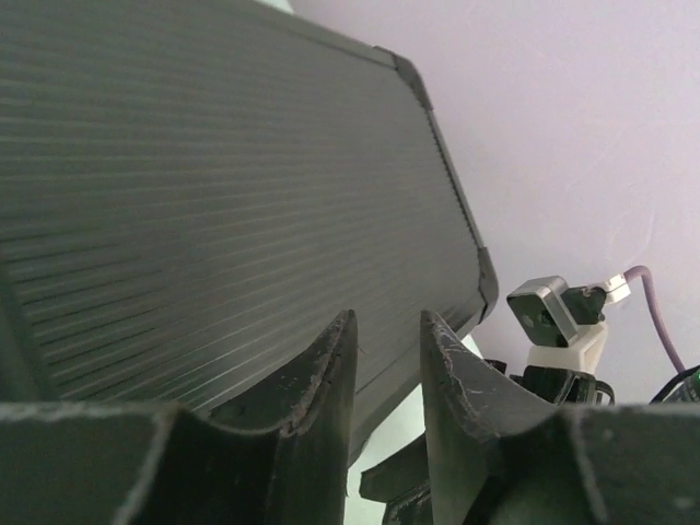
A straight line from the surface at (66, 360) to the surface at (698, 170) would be 499 mm long.
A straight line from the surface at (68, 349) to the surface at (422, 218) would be 219 mm long.
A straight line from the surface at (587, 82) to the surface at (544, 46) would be 52 mm long.
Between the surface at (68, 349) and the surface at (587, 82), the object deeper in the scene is the surface at (587, 82).
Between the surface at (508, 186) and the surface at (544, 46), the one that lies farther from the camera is the surface at (508, 186).
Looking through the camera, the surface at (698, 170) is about 407 mm away.
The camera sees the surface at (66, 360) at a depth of 115 mm.
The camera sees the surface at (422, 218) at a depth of 297 mm.
